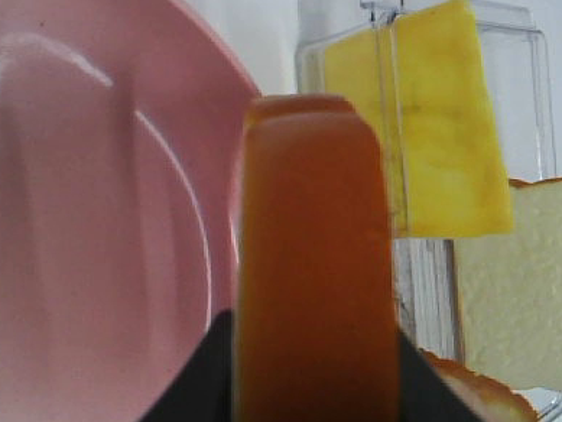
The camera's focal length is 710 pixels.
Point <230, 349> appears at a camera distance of 101 mm.
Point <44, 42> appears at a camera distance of 204 mm.
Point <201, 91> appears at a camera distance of 230 mm.
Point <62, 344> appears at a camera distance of 210 mm.
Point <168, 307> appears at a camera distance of 235 mm.
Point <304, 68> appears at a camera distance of 292 mm.
